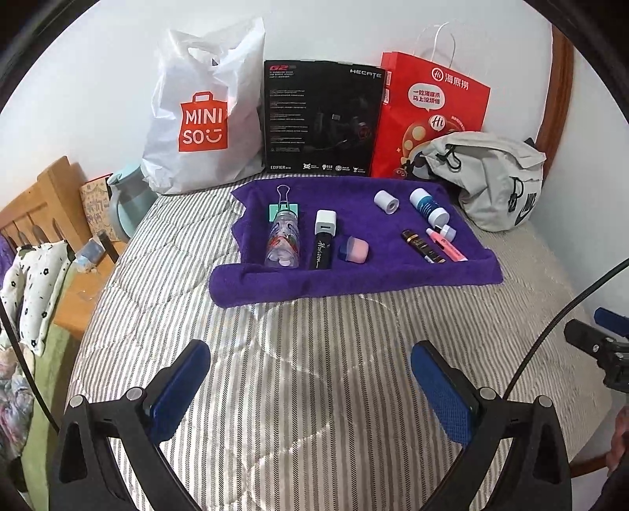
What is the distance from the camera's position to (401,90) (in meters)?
0.311

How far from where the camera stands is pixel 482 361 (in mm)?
214

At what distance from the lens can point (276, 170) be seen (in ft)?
1.489

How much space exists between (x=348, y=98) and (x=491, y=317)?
1.368 feet

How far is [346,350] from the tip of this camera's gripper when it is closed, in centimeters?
11.3

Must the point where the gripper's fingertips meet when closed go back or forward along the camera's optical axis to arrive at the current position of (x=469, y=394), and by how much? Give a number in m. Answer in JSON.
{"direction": "back", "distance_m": 0.067}

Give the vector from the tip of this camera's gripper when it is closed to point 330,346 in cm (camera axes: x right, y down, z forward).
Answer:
(1.9, 3.8, 10.2)

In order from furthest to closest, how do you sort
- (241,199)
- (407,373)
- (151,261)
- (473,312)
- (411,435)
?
(241,199), (151,261), (473,312), (407,373), (411,435)

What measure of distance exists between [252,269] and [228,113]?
0.856ft

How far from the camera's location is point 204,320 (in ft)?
0.797

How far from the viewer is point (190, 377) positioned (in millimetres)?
84

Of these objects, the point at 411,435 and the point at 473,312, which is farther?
the point at 473,312

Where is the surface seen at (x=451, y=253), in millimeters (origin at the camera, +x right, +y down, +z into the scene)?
(204, -28, 309)

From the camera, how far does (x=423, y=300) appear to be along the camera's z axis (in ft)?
0.892

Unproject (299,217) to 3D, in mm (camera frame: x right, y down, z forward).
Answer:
(-18, -83, 357)

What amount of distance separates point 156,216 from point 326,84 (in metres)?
0.384

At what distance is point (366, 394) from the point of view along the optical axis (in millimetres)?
199

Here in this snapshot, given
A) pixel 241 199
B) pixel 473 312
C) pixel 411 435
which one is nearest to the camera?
pixel 411 435

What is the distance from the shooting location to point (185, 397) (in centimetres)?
7.7

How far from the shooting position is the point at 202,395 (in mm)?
189

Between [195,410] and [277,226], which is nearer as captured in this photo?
[195,410]

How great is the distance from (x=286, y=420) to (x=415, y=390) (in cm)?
12.5

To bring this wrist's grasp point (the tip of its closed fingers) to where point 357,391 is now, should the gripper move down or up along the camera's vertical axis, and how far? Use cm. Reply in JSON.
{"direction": "down", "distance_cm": 7.5}

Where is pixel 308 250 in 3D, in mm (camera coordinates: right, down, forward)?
(-4, -29, 311)

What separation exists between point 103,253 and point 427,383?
80.4 cm

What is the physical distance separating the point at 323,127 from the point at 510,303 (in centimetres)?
43.3
